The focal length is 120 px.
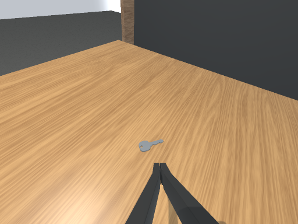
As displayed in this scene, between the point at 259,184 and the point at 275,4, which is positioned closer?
the point at 259,184

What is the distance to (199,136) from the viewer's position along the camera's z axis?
0.779 ft

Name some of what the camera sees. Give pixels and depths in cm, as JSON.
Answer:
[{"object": "key", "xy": [148, 145], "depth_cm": 21.0}]

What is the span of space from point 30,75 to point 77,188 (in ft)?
1.086

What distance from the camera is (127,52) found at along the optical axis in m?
0.484

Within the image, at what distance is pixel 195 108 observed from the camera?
0.293 metres

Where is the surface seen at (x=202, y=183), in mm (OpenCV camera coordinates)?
(79, 105, 179)

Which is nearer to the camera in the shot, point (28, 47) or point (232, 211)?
point (232, 211)

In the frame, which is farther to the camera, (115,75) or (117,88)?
(115,75)

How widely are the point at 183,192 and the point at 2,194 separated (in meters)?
0.218

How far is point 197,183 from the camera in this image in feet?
0.588

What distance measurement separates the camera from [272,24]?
1.284ft

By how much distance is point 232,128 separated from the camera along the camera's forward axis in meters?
0.261

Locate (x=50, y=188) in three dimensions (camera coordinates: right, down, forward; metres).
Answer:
(-0.126, 0.098, 0.157)

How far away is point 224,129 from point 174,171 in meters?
0.146

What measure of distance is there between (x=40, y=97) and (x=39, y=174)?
178 mm

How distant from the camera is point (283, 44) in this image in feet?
1.325

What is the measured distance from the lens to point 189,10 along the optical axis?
48.0 centimetres
